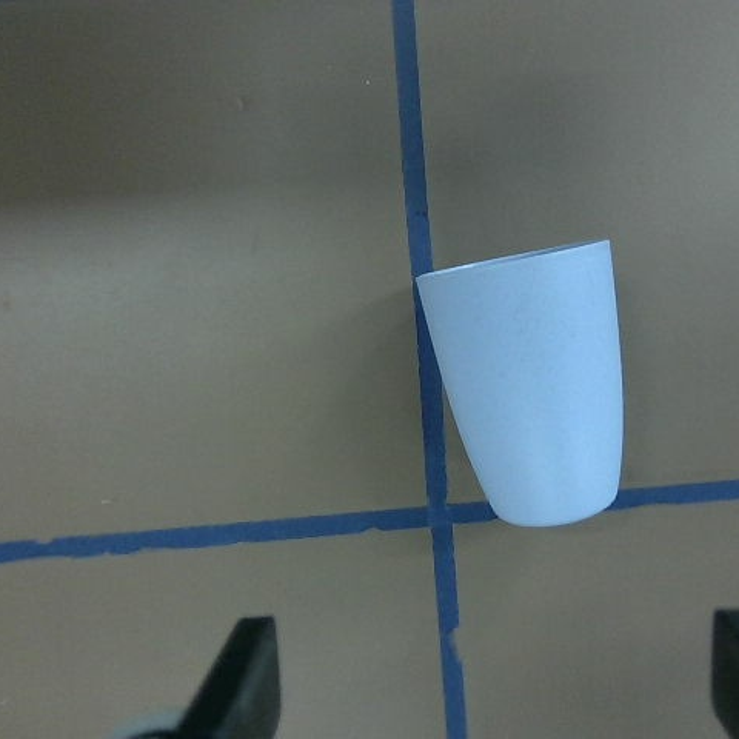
[request] Is it a move to the right to line the TCP up with the cup at [524, 324]? (yes/no)
[reply] yes
[request] how far do the fingers have to go forward to get to the cup at [524, 324]
No need to be exact.
[reply] 0.10m
[request] In the wrist image, what vertical offset does the cup at [524, 324] have from the end effector's pointing axis? No need to be exact.
[reply] up 0.06m
